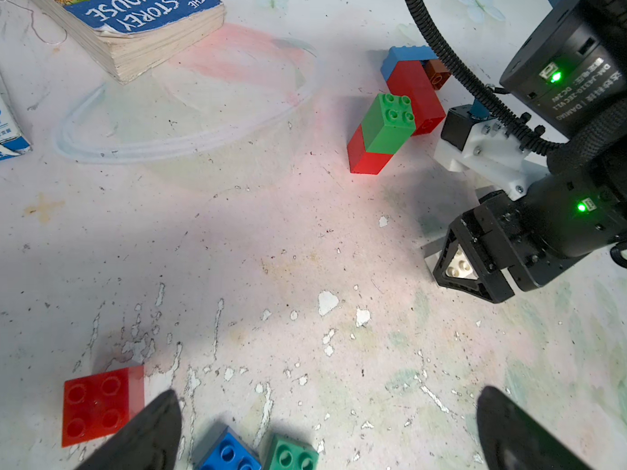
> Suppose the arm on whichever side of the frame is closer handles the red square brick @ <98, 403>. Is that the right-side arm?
No.
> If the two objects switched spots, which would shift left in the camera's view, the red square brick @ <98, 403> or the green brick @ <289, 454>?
The green brick.
